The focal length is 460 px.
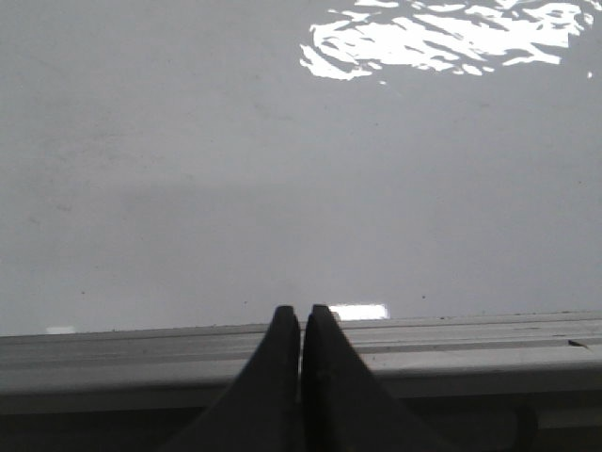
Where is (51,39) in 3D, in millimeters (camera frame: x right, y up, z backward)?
(-102, 69, -191)

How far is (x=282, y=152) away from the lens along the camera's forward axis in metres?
0.183

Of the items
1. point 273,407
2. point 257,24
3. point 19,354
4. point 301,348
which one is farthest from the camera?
point 257,24

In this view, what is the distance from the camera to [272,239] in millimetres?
178

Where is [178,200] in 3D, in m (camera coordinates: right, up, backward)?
(-0.048, 0.003, -0.181)

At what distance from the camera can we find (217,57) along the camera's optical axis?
18.8cm

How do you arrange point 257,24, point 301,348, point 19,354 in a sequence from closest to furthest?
1. point 301,348
2. point 19,354
3. point 257,24

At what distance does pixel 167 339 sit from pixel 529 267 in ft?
0.444

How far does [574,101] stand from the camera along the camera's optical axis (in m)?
0.181

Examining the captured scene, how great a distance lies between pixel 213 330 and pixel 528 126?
14.2 centimetres

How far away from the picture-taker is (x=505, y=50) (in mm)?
186

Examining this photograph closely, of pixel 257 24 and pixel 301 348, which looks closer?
pixel 301 348

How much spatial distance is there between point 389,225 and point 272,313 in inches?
2.19

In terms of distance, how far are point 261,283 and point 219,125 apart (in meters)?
0.065

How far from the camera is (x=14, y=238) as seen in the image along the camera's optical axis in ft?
0.594

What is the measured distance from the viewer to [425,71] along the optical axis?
0.185 metres

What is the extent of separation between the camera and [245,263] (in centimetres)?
17.7

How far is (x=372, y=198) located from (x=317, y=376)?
104mm

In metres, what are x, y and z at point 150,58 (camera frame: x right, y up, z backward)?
(-0.061, 0.060, -0.189)

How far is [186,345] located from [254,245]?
4.3cm

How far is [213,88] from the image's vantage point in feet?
0.612

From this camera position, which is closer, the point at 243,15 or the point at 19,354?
the point at 19,354

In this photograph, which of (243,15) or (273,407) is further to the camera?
(243,15)
